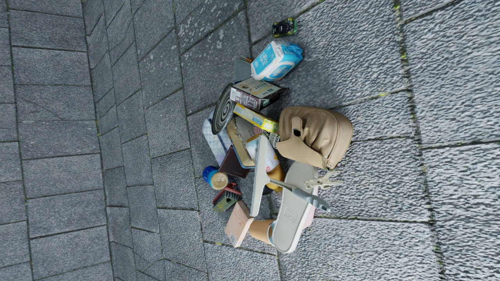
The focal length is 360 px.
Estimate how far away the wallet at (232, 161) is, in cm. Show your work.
Endpoints: (232, 146), (219, 171)
True size: about 9.4 cm
Apparent size = sqrt((232 - 219)^2 + (171 - 146)^2) = 28 px
Depth = focal length * true size / apparent size = 360 * 9.4 / 28 = 120.9 cm
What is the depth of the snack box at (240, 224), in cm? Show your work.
Endpoints: (241, 200), (234, 247)
True size: about 16.7 cm
Apparent size = sqrt((241 - 234)^2 + (247 - 200)^2) = 48 px
Depth = focal length * true size / apparent size = 360 * 16.7 / 48 = 125.2 cm
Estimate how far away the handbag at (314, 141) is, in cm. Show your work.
Endpoints: (279, 133), (353, 133)
True size: about 18.4 cm
Apparent size = 353 - 279 = 74 px
Depth = focal length * true size / apparent size = 360 * 18.4 / 74 = 89.5 cm
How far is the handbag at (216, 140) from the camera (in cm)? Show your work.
Endpoints: (213, 111), (219, 166)
True size: about 19.4 cm
Apparent size = sqrt((219 - 213)^2 + (166 - 111)^2) = 55 px
Depth = focal length * true size / apparent size = 360 * 19.4 / 55 = 127.0 cm
